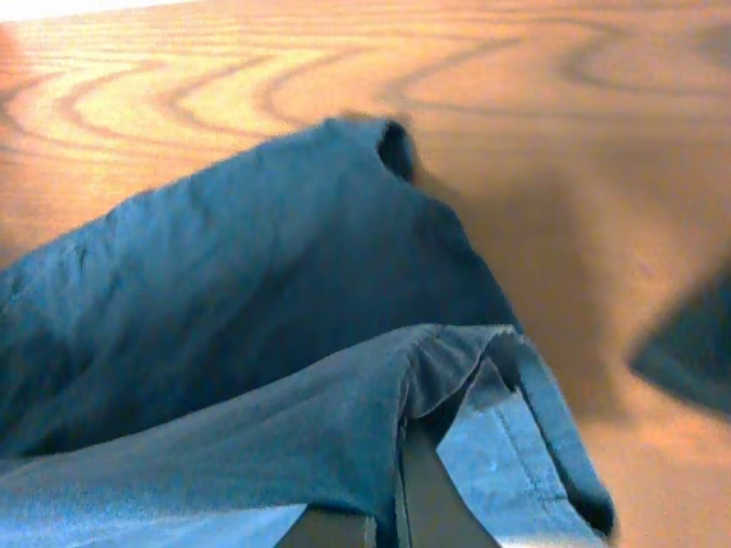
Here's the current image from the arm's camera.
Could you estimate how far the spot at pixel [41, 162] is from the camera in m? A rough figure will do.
0.46 m
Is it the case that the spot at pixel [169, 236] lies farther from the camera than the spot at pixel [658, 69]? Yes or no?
Yes
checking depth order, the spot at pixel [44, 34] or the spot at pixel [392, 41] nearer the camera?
The spot at pixel [392, 41]
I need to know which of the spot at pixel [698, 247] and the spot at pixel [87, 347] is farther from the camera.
The spot at pixel [87, 347]
